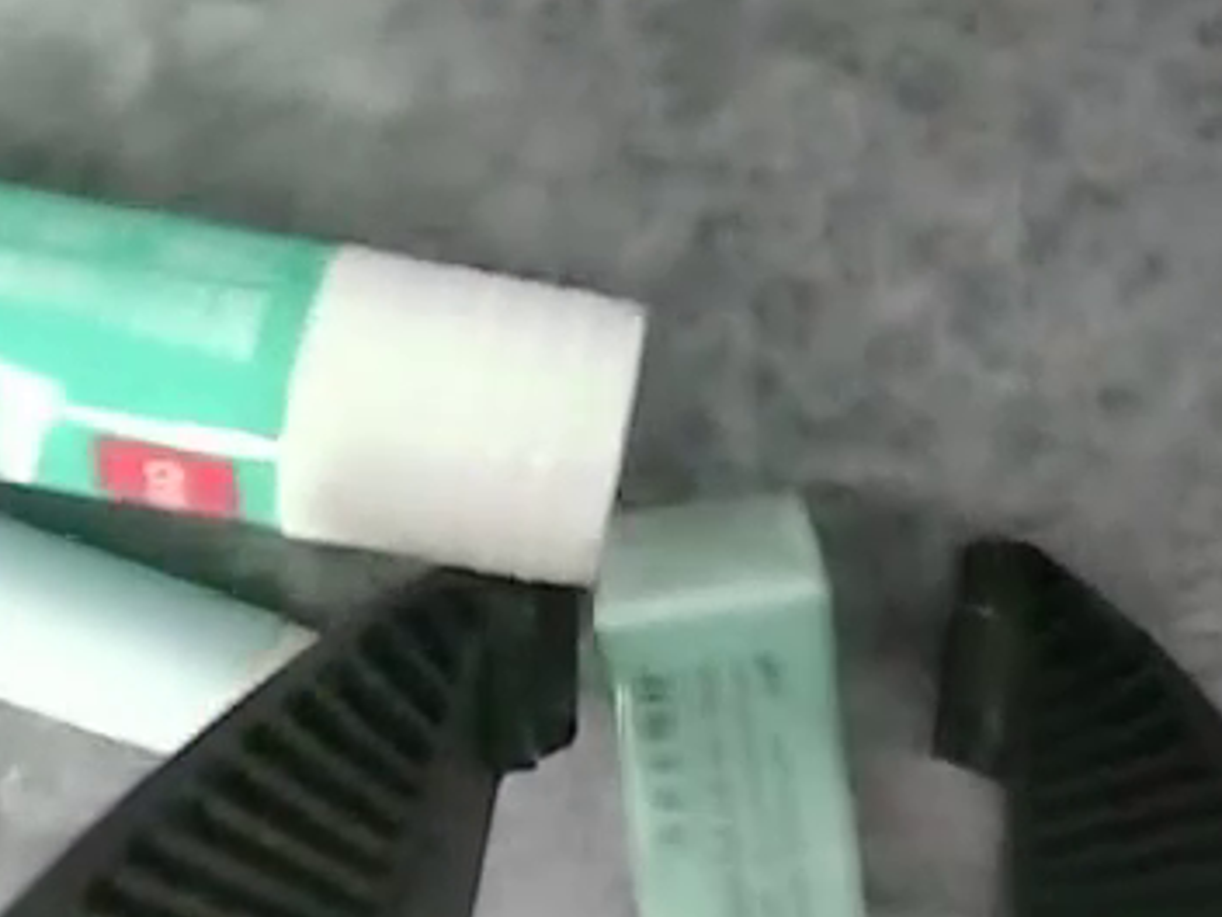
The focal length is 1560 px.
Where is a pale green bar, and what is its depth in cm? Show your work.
Position in the image: (741, 873)
Edges: (625, 843), (856, 818)
Span in the image = √((856 − 625)² + (843 − 818)²) = 232 px
Real span ≈ 1.7 cm
Depth = focal length × real span ÷ span in the image = 1560 × 1.7 ÷ 232 = 11.4 cm
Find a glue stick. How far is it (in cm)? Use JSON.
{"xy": [88, 352], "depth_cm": 10.5}
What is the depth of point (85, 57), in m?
0.109
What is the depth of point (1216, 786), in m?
0.096
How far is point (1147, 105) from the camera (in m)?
0.110
